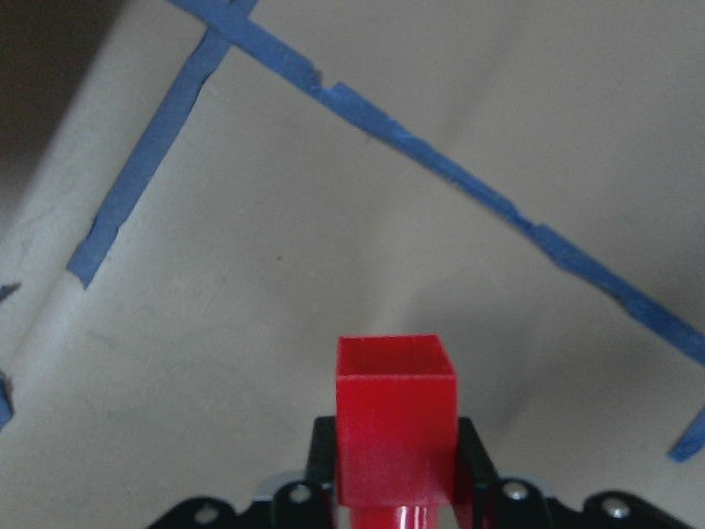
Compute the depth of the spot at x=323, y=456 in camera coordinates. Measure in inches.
5.2 inches
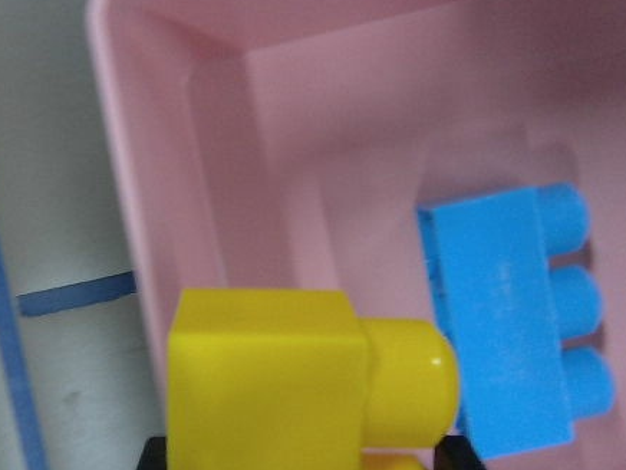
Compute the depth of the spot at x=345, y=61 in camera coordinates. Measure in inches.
11.2 inches
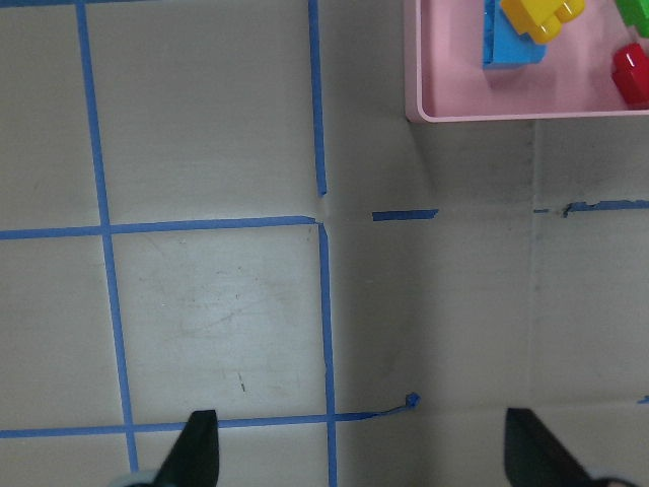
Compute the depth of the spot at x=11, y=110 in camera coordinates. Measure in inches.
19.4 inches
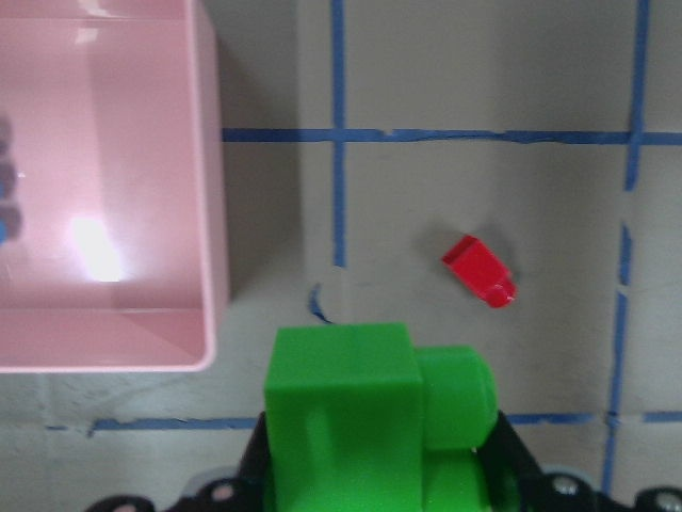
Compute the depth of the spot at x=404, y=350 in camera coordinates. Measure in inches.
5.2 inches
